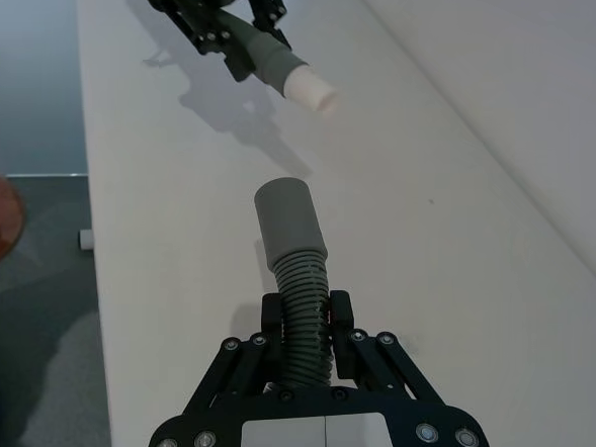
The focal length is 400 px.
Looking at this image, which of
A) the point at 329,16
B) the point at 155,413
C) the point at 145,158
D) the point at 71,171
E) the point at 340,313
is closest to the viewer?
the point at 340,313

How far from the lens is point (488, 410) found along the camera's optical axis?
0.987 ft

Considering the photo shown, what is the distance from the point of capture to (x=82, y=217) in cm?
107.6

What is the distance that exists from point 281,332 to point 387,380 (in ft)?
0.142

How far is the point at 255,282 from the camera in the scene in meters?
0.292

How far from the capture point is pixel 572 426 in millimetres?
313

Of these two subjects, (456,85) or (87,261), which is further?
(87,261)

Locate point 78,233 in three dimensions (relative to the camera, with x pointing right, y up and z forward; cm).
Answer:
(-59.1, -2.6, 105.2)

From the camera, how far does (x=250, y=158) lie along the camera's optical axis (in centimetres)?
36.5

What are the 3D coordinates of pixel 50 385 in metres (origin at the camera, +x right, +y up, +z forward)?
(-0.545, -0.357, 0.856)

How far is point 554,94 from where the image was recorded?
1.613 feet

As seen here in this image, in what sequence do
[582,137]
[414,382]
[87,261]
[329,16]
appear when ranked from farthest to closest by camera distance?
[87,261] > [329,16] > [582,137] > [414,382]

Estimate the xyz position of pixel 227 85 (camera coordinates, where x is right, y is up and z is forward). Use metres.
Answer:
(-0.074, 0.144, 0.413)

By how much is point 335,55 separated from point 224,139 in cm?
23.3

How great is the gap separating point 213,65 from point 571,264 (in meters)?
0.435

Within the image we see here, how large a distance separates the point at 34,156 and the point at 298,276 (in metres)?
1.255

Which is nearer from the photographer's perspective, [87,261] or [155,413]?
[155,413]

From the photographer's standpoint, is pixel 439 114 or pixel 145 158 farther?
pixel 439 114

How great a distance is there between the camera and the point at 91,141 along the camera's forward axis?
319 millimetres

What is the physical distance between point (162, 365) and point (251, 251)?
108 mm

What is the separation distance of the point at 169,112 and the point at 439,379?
323 mm

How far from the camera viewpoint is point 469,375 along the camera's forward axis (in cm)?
31.2

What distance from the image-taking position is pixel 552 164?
499 mm
